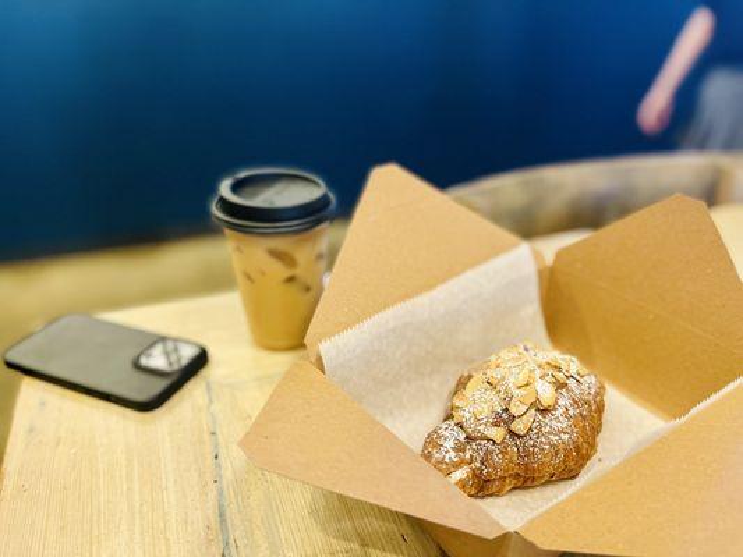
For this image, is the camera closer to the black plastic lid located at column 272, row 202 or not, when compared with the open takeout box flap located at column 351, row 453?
No.
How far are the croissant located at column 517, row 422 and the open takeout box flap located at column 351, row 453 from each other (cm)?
Around 13.3 centimetres.
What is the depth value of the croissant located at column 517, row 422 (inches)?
Around 25.2 inches.
